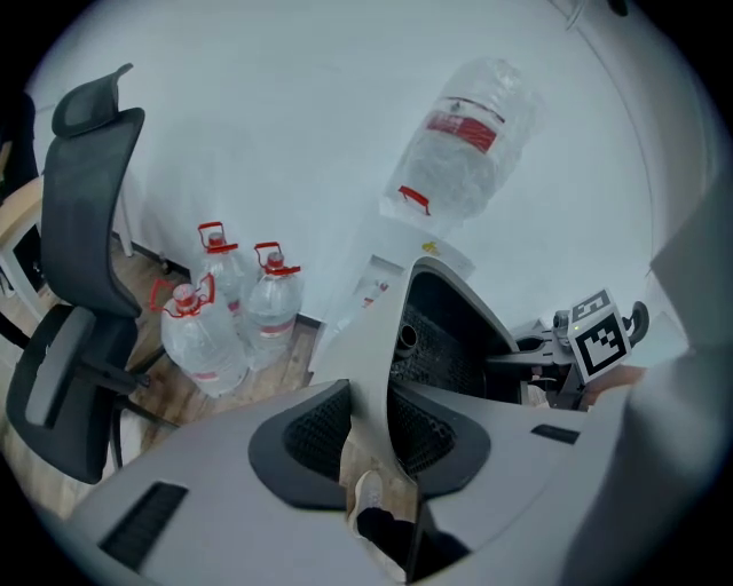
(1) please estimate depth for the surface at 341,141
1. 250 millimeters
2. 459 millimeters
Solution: 2
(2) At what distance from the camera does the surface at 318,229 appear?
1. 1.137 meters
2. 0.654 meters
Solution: 2
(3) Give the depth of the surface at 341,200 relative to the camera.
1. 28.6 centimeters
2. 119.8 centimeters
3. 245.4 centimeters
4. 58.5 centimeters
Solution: 4
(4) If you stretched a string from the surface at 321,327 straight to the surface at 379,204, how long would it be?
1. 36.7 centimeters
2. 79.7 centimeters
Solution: 2
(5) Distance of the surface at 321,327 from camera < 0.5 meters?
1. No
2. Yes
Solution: 1
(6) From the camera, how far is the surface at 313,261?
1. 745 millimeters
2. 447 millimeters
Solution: 1
